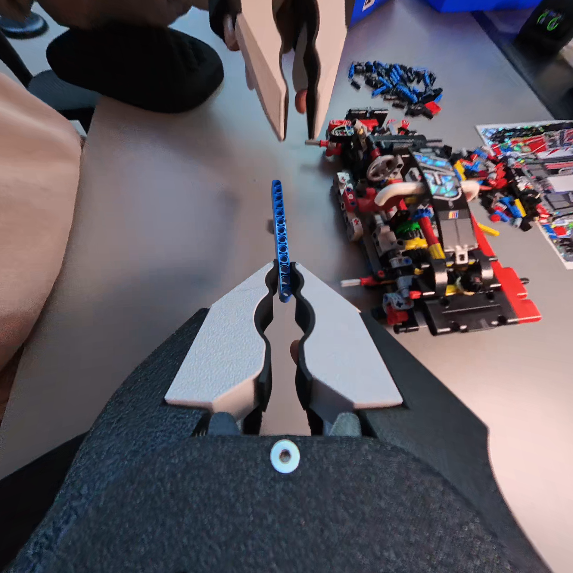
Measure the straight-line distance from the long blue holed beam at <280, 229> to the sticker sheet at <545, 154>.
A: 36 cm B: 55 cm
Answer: A
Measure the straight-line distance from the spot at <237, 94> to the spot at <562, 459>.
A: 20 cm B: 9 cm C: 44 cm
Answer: C
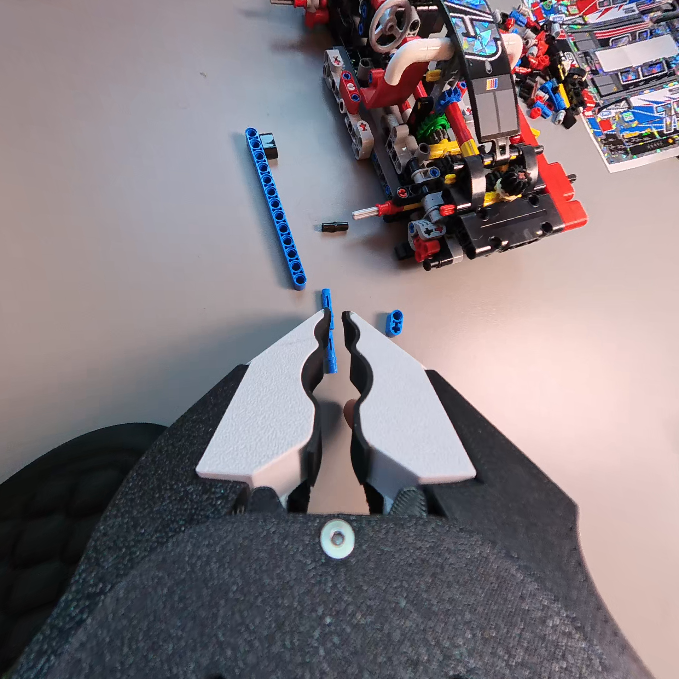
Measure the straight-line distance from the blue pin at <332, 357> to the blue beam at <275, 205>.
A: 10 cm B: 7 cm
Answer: A
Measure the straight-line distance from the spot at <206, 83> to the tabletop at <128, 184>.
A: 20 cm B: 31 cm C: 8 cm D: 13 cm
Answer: C
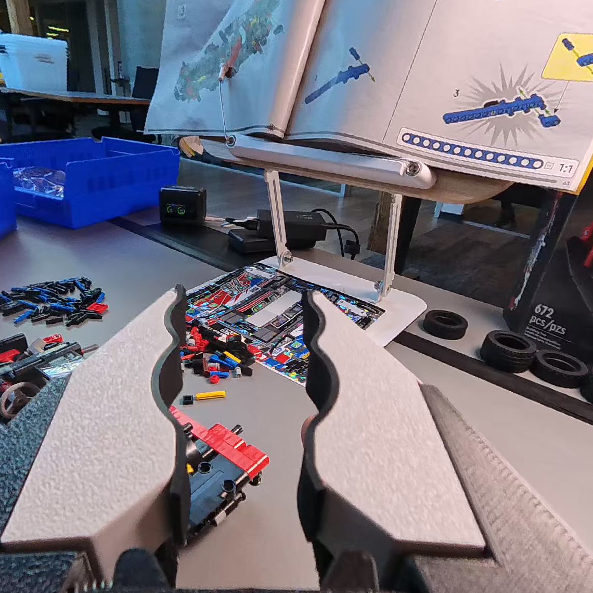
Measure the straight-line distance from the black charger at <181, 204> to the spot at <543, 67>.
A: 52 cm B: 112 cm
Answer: A
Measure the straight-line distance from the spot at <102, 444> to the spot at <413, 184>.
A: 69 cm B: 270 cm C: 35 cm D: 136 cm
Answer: C
